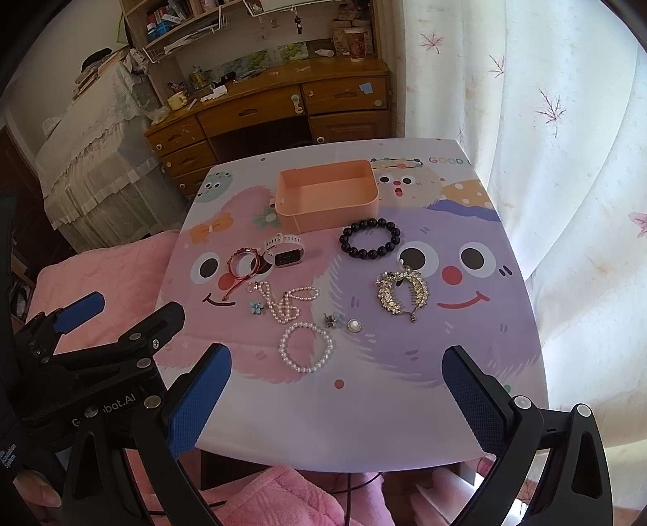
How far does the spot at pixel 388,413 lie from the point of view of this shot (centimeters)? ~26.9 cm
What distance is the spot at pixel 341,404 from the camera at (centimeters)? ~28.6 cm
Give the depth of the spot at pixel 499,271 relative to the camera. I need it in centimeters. ~33.7 cm
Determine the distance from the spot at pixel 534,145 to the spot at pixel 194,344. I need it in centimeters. ~60.8 cm
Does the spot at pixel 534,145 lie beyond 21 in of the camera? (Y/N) N
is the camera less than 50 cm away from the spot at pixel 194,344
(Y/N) Y
